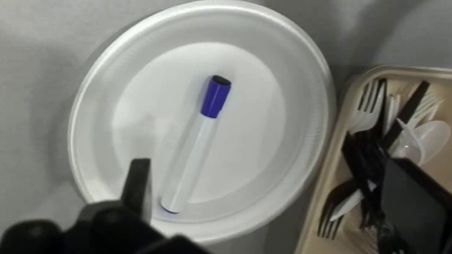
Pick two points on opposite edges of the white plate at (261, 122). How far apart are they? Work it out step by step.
Real span ~ 21.4 cm
Edge pixels: (88, 69), (318, 161)
Span in pixels = sqrt((318 - 88)**2 + (161 - 69)**2) = 248 px
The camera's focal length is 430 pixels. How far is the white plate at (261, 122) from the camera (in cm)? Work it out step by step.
Distance = focal length * real span / span in pixels = 430 * 21.4 / 248 = 37.1 cm
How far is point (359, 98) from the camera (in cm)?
36.3
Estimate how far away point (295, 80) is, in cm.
35.4
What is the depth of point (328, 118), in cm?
37.1
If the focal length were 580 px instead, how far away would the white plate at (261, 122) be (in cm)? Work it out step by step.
Distance = focal length * real span / span in pixels = 580 * 21.4 / 248 = 50.0 cm
